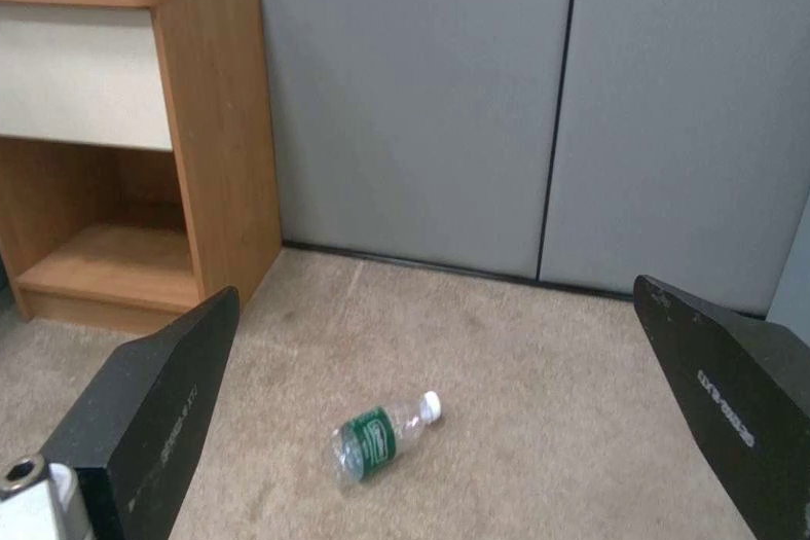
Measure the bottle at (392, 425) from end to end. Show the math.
Actual size ≈ 17.4 cm
Endpoints: (336, 465), (437, 394)
Size in the image = √((437 - 336)² + (465 - 394)²) = 123 px
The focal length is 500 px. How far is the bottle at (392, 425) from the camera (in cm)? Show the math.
Depth = focal length · actual size / size in the image = 500 · 17.4 / 123 = 70.7 cm
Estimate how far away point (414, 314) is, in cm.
92.7
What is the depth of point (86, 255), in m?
0.98
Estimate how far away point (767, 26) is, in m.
0.74
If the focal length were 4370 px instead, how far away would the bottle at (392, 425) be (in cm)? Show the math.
Depth = focal length · actual size / size in the image = 4370 · 17.4 / 123 = 618.2 cm
